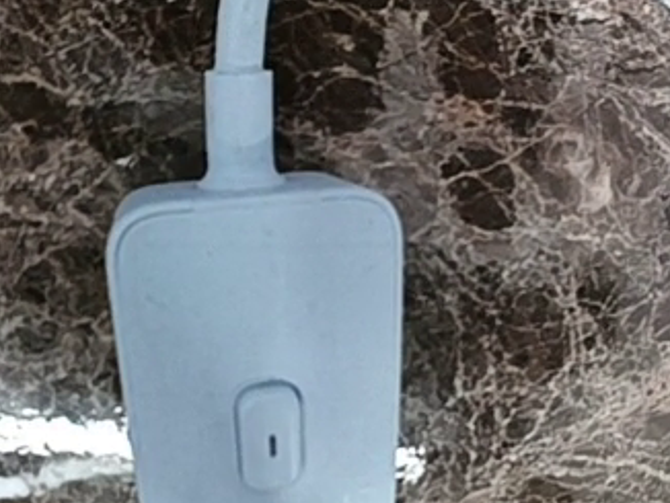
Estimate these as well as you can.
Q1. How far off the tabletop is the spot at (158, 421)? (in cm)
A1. 2.8 cm

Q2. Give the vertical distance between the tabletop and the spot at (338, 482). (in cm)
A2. 2.9 cm

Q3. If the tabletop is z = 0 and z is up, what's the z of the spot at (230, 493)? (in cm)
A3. 2.8 cm

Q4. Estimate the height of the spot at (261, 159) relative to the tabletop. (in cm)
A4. 2.0 cm

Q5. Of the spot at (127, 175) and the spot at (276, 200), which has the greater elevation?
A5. The spot at (276, 200)

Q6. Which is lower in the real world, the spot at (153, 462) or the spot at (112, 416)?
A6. The spot at (112, 416)

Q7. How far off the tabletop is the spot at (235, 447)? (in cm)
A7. 2.8 cm

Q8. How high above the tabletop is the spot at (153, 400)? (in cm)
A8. 2.8 cm

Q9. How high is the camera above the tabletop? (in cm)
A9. 12.2 cm

